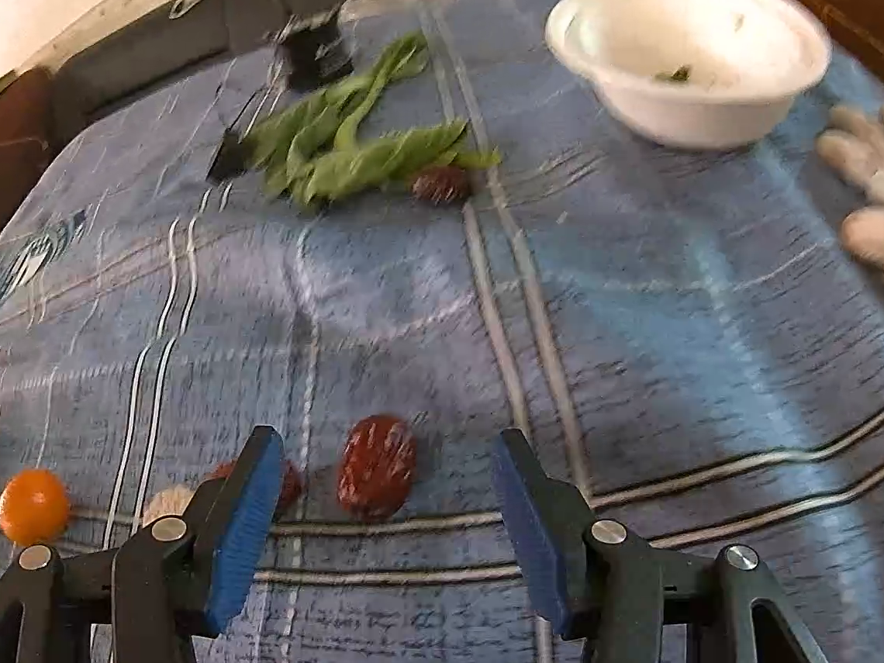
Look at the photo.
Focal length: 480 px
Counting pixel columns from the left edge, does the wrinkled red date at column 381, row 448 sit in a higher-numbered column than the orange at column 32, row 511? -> yes
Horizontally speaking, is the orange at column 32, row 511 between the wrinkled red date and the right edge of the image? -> no
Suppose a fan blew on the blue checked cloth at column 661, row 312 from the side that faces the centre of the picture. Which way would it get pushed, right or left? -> right
